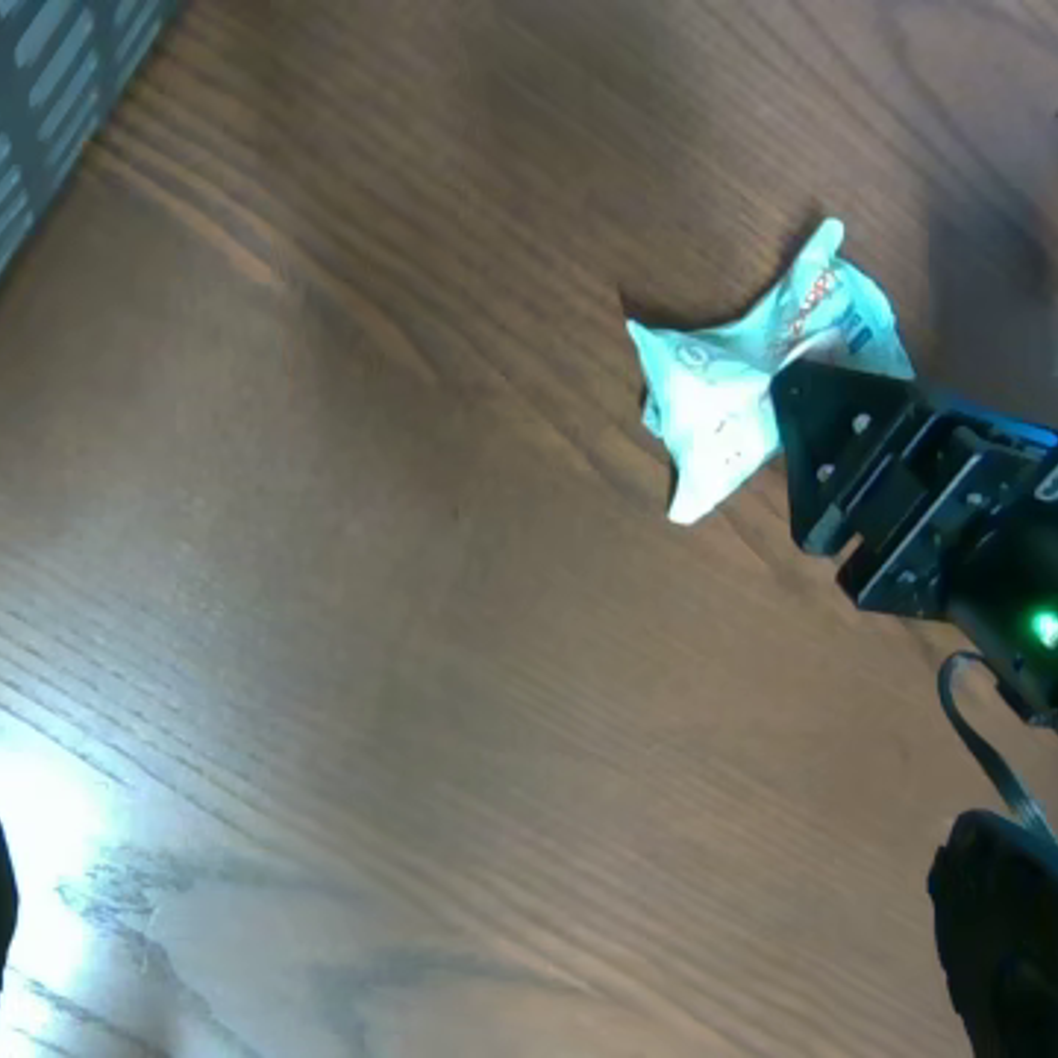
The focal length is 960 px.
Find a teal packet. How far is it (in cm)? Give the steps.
Pixel: (821, 318)
Edges: (649, 428), (888, 302)
Size in the image = sqrt((888 - 649)^2 + (428 - 302)^2) = 270 px
True size ≈ 10.8 cm
Distance from the camera = focal length * true size / size in the image = 960 * 10.8 / 270 = 38.4 cm
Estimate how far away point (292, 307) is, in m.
0.35
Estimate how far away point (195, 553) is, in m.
0.34
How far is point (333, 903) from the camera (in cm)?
35.6
